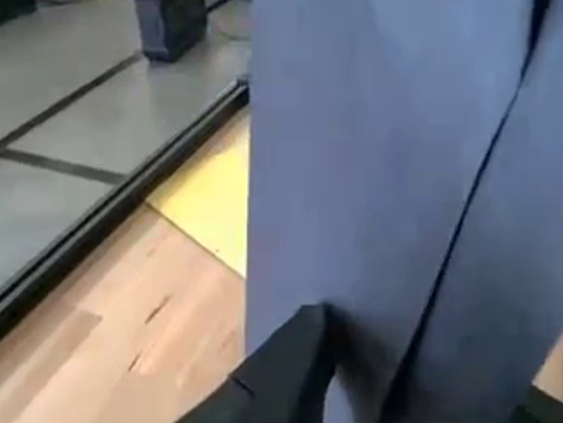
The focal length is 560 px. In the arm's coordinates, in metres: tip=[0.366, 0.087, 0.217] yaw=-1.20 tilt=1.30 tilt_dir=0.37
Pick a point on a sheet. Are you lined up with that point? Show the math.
Sheet: pixel (436, 164)
Spot straight below the gripper: (353, 334)
Gap right in the picture ≈ 0.009 m
Gap up in the picture ≈ -0.011 m, ignoring height (the point only appears above the landing spot because of the viewpoint)
Picture right, in the arm's axes = (cos(yaw), sin(yaw)) = (cos(-1.20), sin(-1.20)) = (0.362, -0.932)
Picture up, in the arm's axes = (-sin(yaw), cos(yaw)) = (0.932, 0.362)
Move = gap right · picture right + gap up · picture up = 0.009 · (0.362, -0.932) + (-0.011) · (0.932, 0.362) = (-0.007, -0.012) m
Goal = tip + move = (0.366, 0.087) + (-0.007, -0.012) = (0.359, 0.075) m
Length of the move = √((-0.007)² + (-0.012)²) = 0.014 m
Lined up (within 0.02 m)? 0.014 < 0.02, so yes
